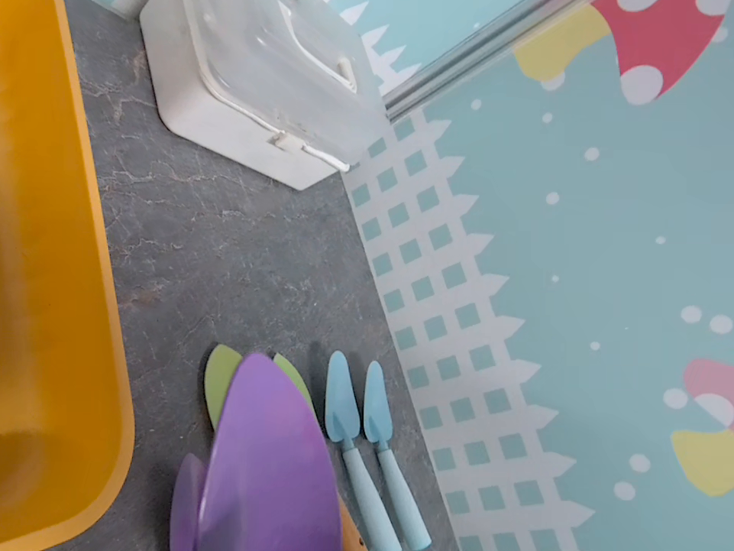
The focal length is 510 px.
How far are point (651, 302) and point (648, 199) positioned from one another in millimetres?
119

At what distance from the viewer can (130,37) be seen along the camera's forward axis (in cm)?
47.9

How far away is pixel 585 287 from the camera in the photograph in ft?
2.529

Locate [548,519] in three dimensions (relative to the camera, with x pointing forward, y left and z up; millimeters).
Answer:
(761, -234, -312)

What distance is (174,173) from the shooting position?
1.527ft

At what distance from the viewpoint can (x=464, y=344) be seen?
828 mm

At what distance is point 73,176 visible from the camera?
277 mm

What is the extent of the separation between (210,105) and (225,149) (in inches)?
2.91

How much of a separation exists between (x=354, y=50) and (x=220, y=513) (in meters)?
0.605

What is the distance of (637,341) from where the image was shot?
0.741 meters

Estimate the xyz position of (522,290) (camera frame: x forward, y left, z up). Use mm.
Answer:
(802, -202, -23)

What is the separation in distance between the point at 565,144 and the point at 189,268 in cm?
56.4

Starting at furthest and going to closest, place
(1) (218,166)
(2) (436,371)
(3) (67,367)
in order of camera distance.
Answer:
(2) (436,371), (1) (218,166), (3) (67,367)

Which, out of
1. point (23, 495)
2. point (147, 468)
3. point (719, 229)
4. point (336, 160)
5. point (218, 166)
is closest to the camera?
point (23, 495)

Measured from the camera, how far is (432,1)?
28.99 inches

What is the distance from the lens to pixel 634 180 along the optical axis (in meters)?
0.763

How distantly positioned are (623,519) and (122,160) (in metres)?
0.715

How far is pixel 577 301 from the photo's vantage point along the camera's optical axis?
77.4cm

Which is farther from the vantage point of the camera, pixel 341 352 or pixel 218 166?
pixel 341 352

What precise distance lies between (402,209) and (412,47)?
0.221 metres

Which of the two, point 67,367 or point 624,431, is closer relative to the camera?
point 67,367

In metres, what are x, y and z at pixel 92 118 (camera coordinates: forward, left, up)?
(0.392, 0.226, 0.123)

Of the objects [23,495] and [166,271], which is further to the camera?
[166,271]
